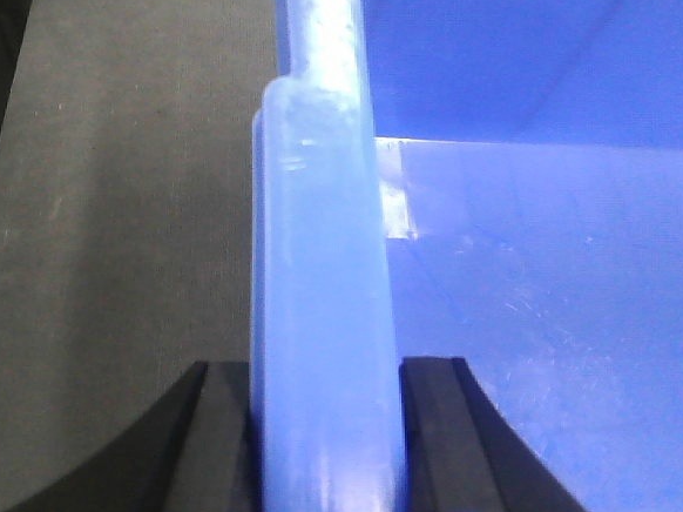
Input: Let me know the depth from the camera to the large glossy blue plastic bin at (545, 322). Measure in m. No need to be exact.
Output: 0.30 meters.
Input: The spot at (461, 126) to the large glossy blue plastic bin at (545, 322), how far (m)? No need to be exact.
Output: 0.11 meters.
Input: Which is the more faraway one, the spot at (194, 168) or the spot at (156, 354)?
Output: The spot at (194, 168).
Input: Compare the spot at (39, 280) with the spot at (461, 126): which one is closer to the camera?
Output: The spot at (461, 126).
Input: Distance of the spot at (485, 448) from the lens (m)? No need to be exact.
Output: 0.08 meters.
